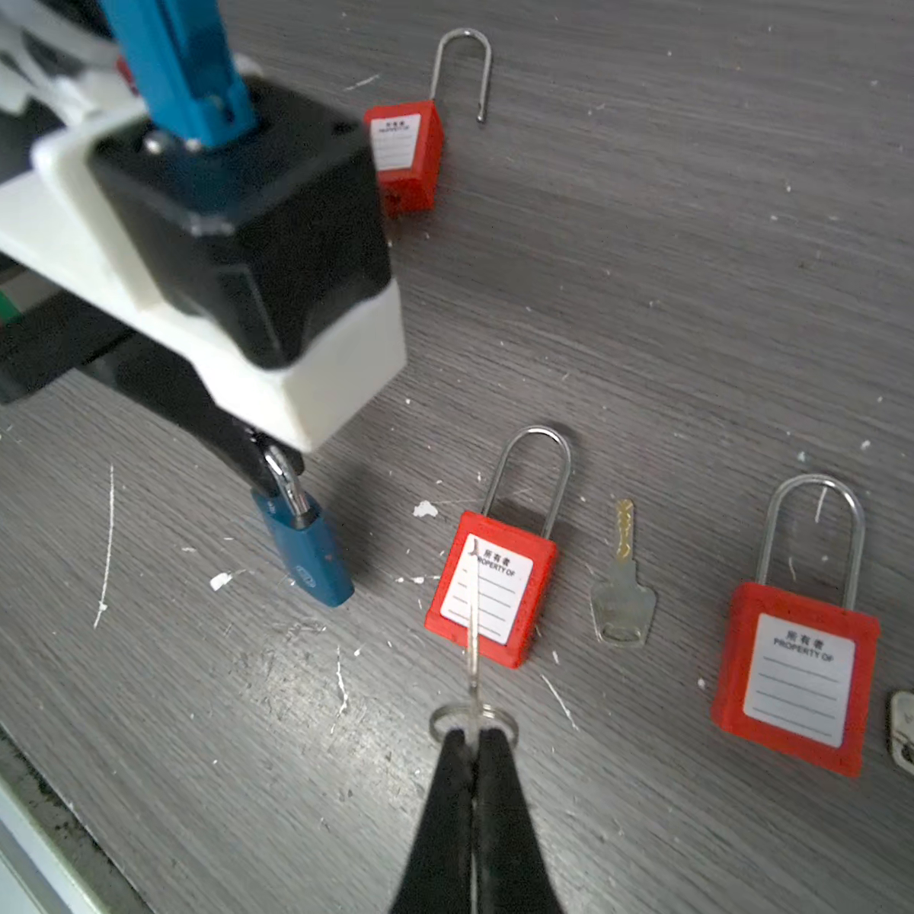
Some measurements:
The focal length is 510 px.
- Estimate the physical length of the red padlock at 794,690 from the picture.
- 9.1cm
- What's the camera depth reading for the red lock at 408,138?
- 25.3cm
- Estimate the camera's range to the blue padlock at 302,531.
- 19.1cm
